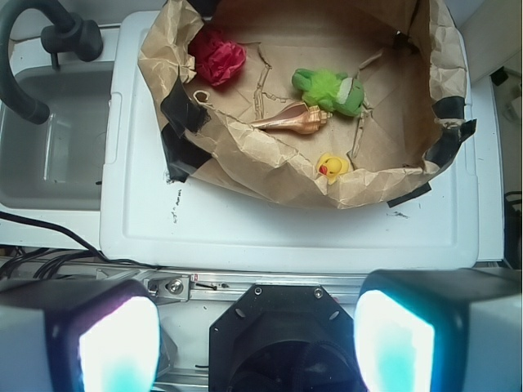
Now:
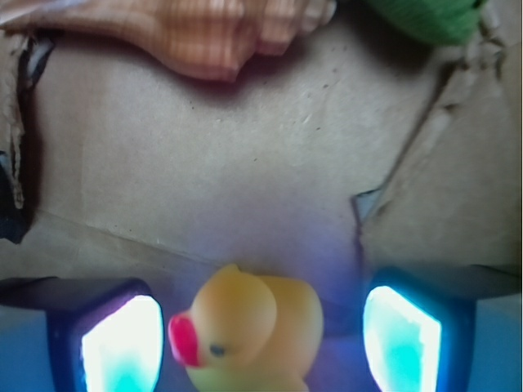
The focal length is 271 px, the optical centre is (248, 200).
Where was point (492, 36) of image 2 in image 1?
[368, 107]
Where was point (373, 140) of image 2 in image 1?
[347, 139]
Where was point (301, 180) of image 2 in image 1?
[333, 152]
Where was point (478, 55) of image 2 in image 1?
[363, 115]
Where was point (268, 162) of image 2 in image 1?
[324, 150]
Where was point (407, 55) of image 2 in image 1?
[348, 119]
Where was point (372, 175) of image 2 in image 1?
[349, 147]
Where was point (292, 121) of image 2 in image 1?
[327, 139]
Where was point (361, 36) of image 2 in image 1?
[337, 117]
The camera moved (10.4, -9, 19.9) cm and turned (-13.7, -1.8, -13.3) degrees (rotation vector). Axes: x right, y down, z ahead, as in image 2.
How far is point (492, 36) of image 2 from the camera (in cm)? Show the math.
Match in image 1: (368, 107)
Lens distortion: too large to triangulate
Depth by eye ~ 6.1 cm
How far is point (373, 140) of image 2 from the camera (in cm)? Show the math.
Match in image 1: (347, 139)
Lens distortion: small
With the camera's turn undone = (347, 139) rotated by (13.7, 1.8, 13.3) degrees = (385, 94)
Disparity in y = 94 - 140 = -46 px
Pixels from centre = 94 - 200 = -106 px
Depth = (focal length * move down - pixels from centre * move ahead) / disparity = (271 * (-9) - (-106) * 19.9) / (-46) = (-2439 - (-2109.4)) / (-46) = -329.6 / (-46) = 7.2 cm
